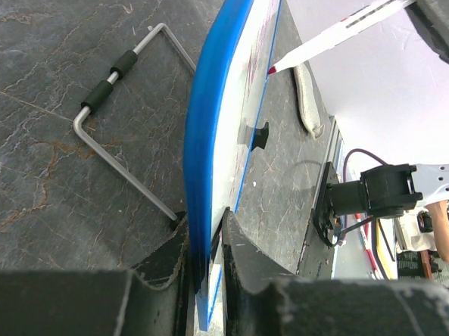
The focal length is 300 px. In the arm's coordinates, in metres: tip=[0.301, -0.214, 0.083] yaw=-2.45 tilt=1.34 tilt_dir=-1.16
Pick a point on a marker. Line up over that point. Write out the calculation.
Marker: at (378, 10)
Spot straight below the gripper: (117, 235)
Error right in the picture ≈ 0.027 m
Error up in the picture ≈ 0.097 m
Picture right, in the arm's axes = (cos(yaw), sin(yaw)) = (cos(-2.45), sin(-2.45)) = (-0.770, -0.638)
Picture up, in the arm's axes = (-sin(yaw), cos(yaw)) = (0.638, -0.770)
Move = error right × picture right + error up × picture up = 0.027 × (-0.770, -0.638) + 0.097 × (0.638, -0.770) = (0.041, -0.092) m
Target = tip + move = (0.301, -0.214) + (0.041, -0.092) = (0.342, -0.306) m
Length of the move = √(0.041² + (-0.092)²) = 0.101 m
Lined up already (within 0.02 m)? 0.101 ≥ 0.02, so no
